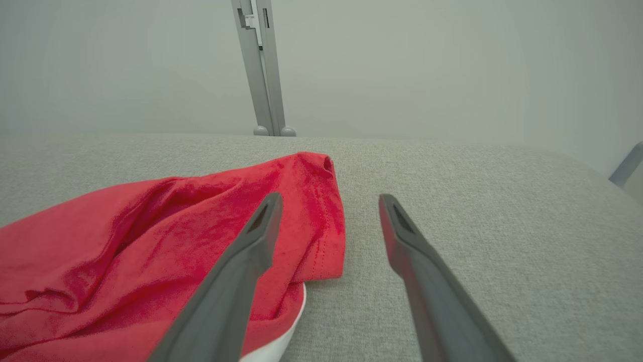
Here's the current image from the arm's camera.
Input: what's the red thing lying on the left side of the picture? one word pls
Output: Cloth
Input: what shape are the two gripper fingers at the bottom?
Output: They're long and narrow with blunt, rounded tips.
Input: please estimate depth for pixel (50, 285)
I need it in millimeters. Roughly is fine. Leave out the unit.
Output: 123
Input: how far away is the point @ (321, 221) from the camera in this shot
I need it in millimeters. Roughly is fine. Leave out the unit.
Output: 170
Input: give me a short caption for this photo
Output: Gripper over red fabric on grey surface
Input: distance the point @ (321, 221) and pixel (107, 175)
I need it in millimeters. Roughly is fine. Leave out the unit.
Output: 269
